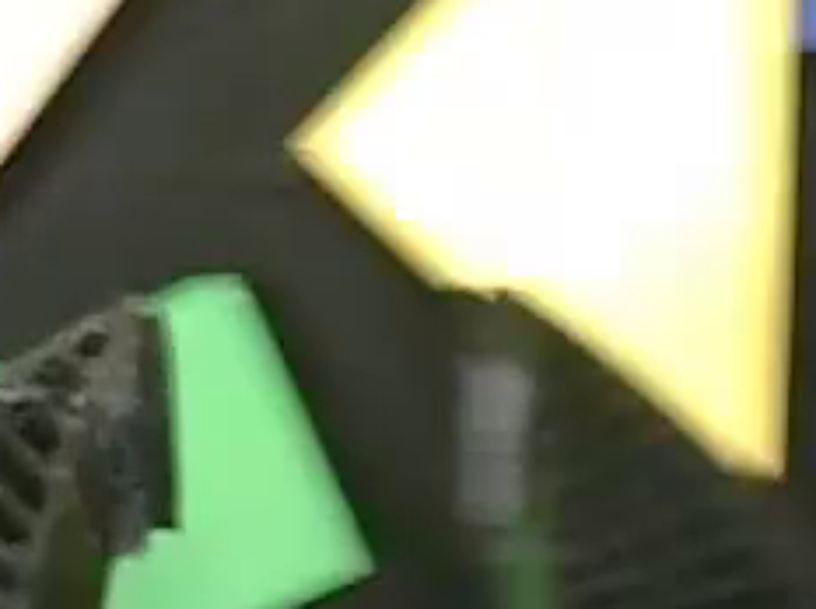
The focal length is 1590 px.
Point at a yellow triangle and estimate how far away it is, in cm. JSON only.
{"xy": [569, 131], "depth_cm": 17.9}
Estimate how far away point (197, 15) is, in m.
0.17
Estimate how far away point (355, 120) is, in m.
0.18
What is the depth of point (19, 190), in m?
0.17
